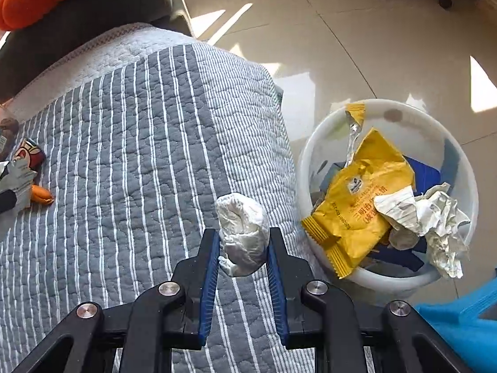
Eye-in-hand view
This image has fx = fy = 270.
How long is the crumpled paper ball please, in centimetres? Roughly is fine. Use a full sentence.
The actual length of the crumpled paper ball is close to 4cm.
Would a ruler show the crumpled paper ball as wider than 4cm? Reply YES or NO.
NO
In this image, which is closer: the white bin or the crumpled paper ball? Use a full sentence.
Between the white bin and the crumpled paper ball, the one more in the foreground is the crumpled paper ball.
